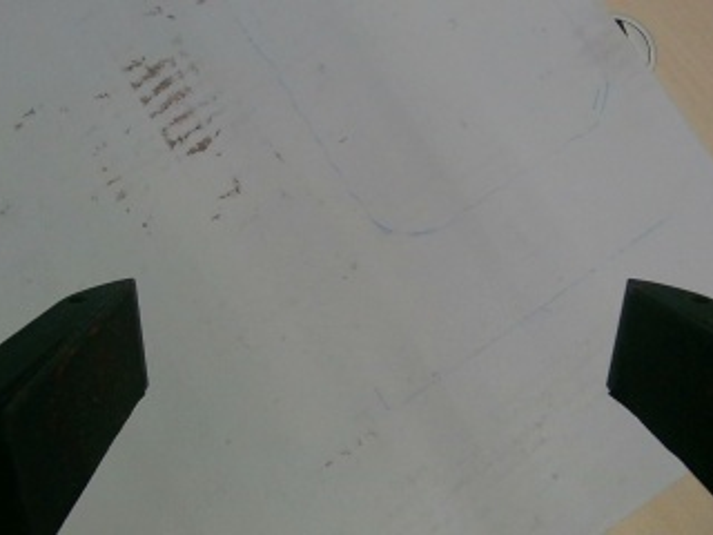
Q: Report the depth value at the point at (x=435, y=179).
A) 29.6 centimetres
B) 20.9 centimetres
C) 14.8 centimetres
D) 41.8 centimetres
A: A
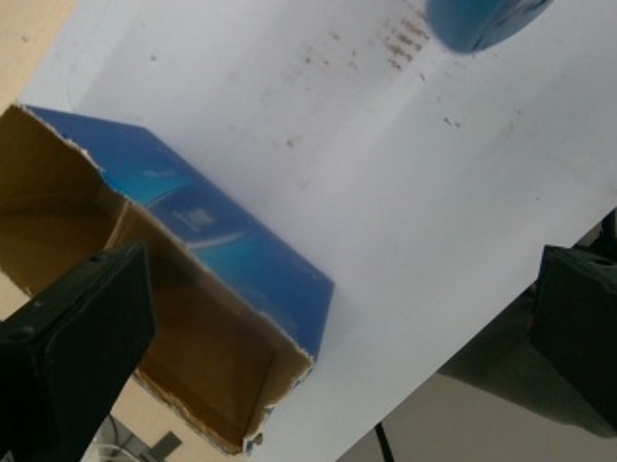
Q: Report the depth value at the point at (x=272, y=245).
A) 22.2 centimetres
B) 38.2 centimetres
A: B
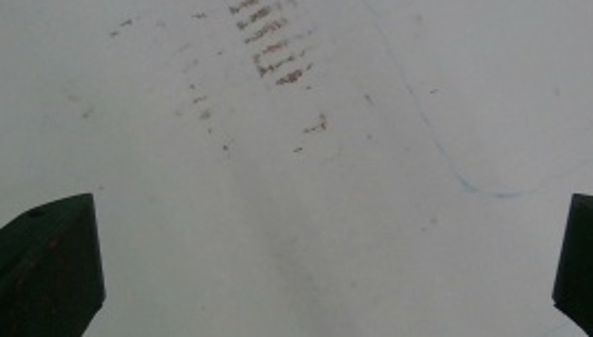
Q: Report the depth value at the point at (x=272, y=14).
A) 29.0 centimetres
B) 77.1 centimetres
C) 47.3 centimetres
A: A
